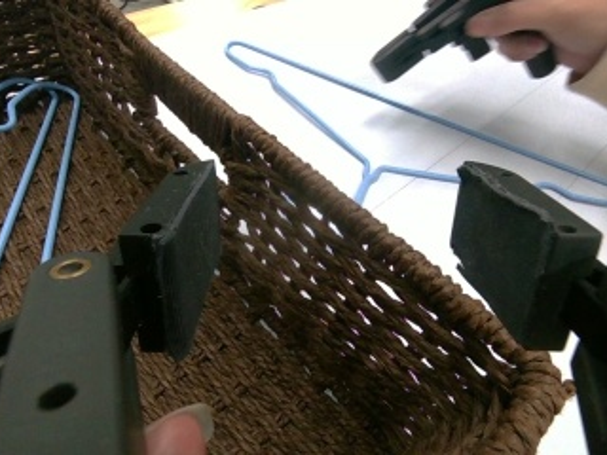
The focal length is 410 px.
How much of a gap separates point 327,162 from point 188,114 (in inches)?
6.01

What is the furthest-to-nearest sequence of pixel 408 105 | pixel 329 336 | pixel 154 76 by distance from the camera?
pixel 408 105 > pixel 154 76 > pixel 329 336

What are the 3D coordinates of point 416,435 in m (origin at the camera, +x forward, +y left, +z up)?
(0.171, -0.048, -0.087)

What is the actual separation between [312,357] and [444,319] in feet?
0.342

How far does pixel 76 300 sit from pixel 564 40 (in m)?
0.368

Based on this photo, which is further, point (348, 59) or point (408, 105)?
point (348, 59)

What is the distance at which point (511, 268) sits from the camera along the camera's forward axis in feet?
0.292

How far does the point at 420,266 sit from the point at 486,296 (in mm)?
32

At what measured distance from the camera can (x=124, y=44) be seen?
0.220 m

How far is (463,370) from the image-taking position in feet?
0.433

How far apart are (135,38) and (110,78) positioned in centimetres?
5.5

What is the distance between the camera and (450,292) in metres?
0.124

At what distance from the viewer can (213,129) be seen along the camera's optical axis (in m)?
0.188

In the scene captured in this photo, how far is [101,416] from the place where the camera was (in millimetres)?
48

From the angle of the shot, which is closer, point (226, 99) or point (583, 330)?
point (583, 330)

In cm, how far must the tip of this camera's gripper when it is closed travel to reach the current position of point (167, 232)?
4.4

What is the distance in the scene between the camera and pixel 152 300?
80 mm

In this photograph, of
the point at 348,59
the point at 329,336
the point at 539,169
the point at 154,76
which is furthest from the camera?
the point at 348,59

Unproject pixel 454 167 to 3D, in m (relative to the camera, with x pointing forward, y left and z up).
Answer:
(0.348, -0.129, 0.051)

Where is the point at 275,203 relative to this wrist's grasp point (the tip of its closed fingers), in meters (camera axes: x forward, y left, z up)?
(0.073, 0.019, 0.006)

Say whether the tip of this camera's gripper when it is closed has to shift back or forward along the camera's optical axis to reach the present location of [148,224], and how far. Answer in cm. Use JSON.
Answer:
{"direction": "back", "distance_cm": 2.7}

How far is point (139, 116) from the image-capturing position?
0.812 feet

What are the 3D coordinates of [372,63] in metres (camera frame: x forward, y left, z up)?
(0.342, -0.058, 0.137)

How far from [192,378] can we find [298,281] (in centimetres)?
8.0

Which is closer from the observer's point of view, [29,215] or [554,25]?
[29,215]

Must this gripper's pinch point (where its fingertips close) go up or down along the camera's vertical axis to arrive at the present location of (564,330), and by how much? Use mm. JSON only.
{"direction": "down", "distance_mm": 26}

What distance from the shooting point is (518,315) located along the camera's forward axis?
0.285 feet
